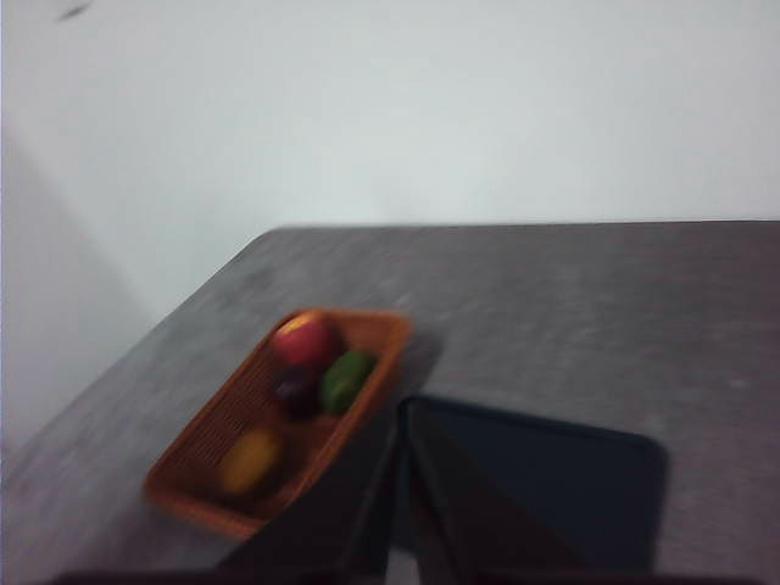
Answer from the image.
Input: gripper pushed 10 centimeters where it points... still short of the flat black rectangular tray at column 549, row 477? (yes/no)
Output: yes
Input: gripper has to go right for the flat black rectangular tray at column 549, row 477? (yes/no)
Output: yes
